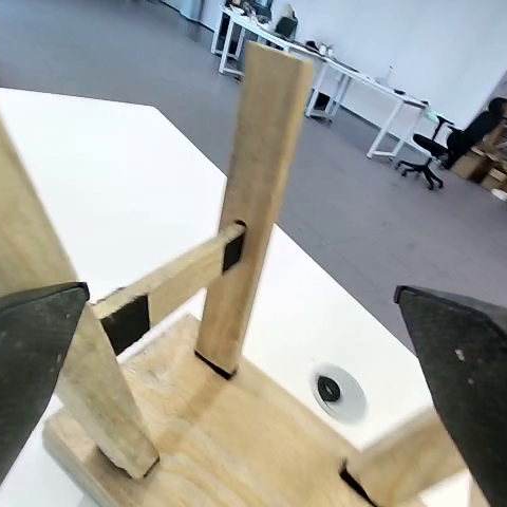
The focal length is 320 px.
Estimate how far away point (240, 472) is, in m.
0.207
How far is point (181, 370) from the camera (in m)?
0.250
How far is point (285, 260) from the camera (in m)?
0.450
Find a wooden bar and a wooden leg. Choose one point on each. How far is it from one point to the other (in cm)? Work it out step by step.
Wooden bar: pixel (133, 308), depth ≈ 12.7 cm
Wooden leg: pixel (252, 180), depth ≈ 16.9 cm
Difference across the image ≈ 8.0 cm
Depth difference = 16.9 - 12.7 = 4.2 cm
Distance = √(difference across the image² + depth difference²) = √(8.0² + 4.2²) = 9.0 cm
